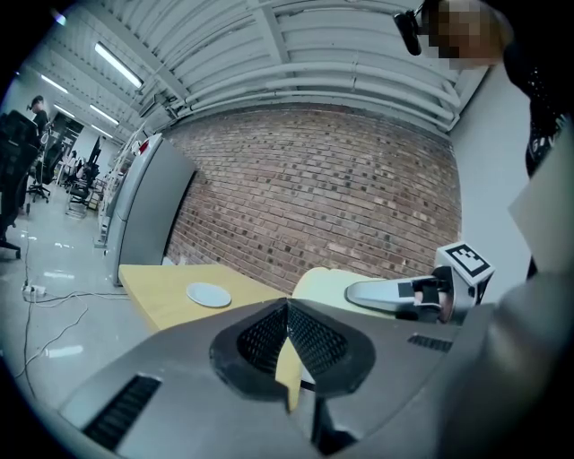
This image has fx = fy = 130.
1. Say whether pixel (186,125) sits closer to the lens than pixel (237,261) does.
nope
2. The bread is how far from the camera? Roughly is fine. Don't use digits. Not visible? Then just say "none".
none
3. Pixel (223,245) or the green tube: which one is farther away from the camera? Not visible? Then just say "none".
none
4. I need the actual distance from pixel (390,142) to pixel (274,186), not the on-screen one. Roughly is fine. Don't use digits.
one hundred fourteen centimetres
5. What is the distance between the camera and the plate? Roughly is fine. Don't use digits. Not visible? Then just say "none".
forty-two centimetres
